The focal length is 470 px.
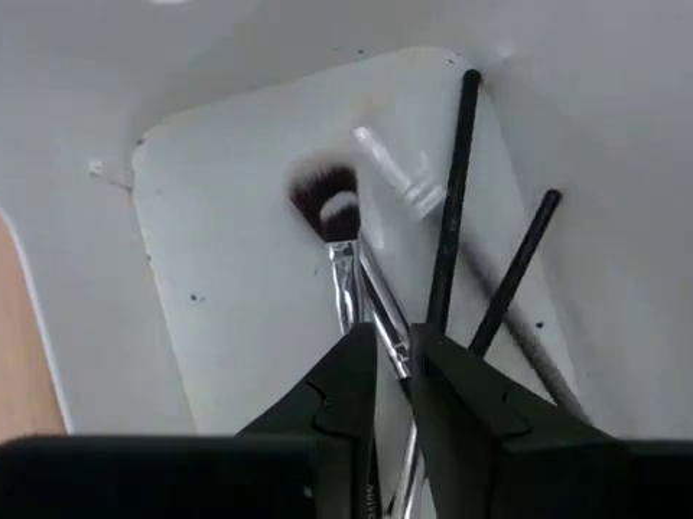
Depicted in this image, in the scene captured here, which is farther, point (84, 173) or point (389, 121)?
point (389, 121)

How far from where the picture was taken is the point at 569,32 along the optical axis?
0.370 ft

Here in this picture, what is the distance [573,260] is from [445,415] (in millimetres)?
84

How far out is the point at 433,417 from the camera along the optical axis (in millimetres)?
85

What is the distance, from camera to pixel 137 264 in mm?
147

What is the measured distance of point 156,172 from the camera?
155 mm

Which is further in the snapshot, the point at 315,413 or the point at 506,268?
the point at 506,268

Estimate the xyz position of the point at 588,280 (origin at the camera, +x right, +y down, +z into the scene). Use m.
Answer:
(0.070, 0.006, 0.135)

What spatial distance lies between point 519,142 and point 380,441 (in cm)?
10.4

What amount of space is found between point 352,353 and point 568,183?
87 millimetres

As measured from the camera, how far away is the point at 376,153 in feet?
0.505

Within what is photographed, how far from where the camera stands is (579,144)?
0.123 metres

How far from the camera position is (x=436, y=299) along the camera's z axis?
0.144m

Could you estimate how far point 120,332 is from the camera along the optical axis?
0.127 metres

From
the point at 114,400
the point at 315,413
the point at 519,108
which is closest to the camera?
the point at 315,413

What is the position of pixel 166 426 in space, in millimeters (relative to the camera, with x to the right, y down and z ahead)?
(-54, 50, 139)
